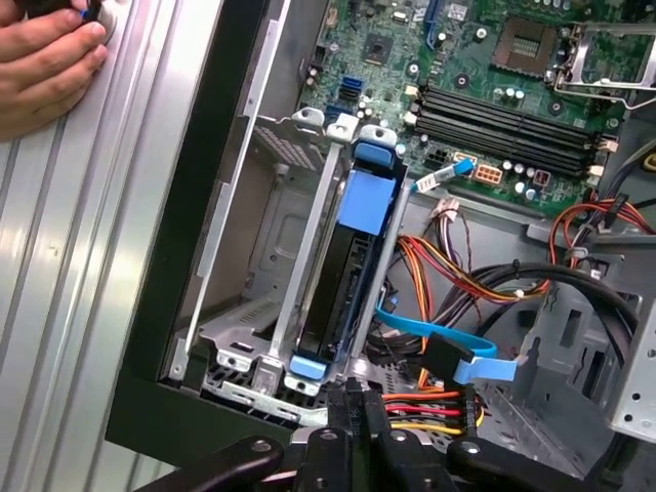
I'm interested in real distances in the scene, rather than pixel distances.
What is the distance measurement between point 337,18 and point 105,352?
0.363 meters

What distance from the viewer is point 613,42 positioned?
0.309 m

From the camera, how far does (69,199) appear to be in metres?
0.378

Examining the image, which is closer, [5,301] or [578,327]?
[578,327]

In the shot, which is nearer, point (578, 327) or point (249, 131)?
point (249, 131)

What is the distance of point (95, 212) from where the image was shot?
0.376 metres

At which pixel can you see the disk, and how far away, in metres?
(337, 278), 0.198 metres

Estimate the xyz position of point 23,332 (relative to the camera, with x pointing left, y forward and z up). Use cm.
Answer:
(29.4, 38.6, -7.8)

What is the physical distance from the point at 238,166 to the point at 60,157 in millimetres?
288

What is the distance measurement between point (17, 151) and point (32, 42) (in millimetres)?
111

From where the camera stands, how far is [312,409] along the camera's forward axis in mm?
187

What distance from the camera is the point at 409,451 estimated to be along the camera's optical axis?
102 mm

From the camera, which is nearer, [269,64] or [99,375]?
[269,64]

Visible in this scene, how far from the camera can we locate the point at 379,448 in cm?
10.7

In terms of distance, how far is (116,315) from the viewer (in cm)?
37.8

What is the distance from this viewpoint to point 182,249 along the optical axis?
18.3 centimetres

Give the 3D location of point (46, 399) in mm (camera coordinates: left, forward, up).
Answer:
(272, 387, -143)

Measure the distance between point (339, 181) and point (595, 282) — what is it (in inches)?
6.71
